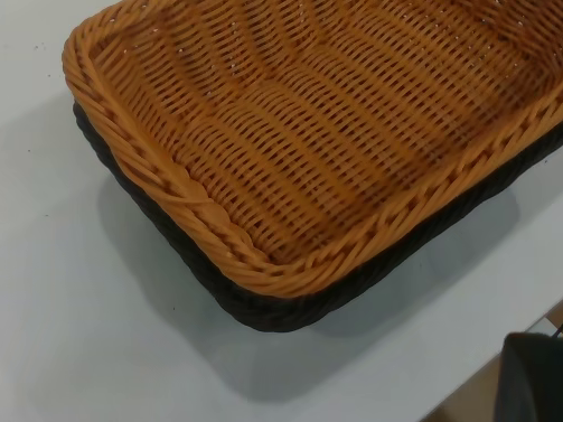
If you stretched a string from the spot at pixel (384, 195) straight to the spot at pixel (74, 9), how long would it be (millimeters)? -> Approx. 329mm.
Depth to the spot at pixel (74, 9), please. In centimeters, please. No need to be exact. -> Approx. 58cm.
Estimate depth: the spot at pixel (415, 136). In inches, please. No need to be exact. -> Approx. 17in.
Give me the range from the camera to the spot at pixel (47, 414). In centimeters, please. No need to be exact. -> Approx. 42cm.
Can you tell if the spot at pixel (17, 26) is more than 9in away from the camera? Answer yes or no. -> Yes.
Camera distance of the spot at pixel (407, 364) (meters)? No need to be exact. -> Approx. 0.42m.
